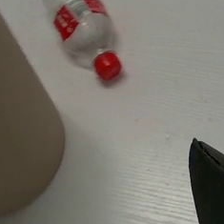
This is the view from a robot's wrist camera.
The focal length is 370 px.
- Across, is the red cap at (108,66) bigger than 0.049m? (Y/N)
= N
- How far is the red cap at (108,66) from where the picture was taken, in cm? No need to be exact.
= 41
